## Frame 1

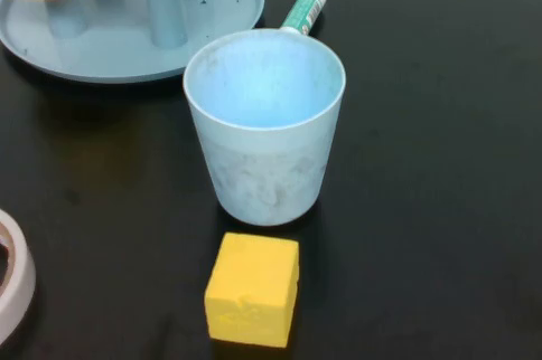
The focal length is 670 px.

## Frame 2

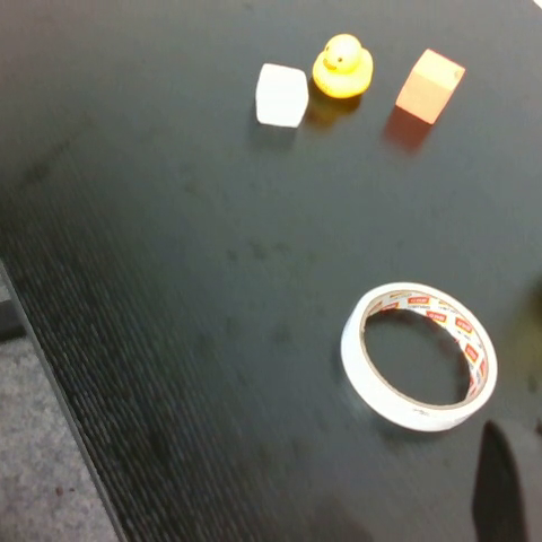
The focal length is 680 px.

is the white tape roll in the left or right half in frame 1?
left
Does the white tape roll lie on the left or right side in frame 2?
right
